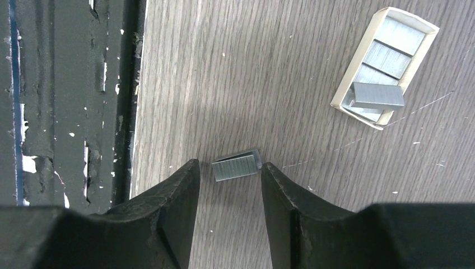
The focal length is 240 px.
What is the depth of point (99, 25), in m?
0.135
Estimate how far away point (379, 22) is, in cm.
12.4
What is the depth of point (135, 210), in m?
0.073
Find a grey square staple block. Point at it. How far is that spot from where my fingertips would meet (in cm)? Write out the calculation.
Where the fingertips would meet: pixel (229, 167), depth ≈ 14.9 cm
Grey square staple block: pixel (240, 165), depth ≈ 15.1 cm
Forward = object depth - fingertip depth = 15.1 - 14.9 = 0.2 cm
Right of the fingertips ≈ 0.6 cm
Down from the fingertips ≈ -0.1 cm
Straight-line distance = √(forward² + right² + down²) = √(0.2² + 0.6² + (-0.1)²) = 0.6 cm
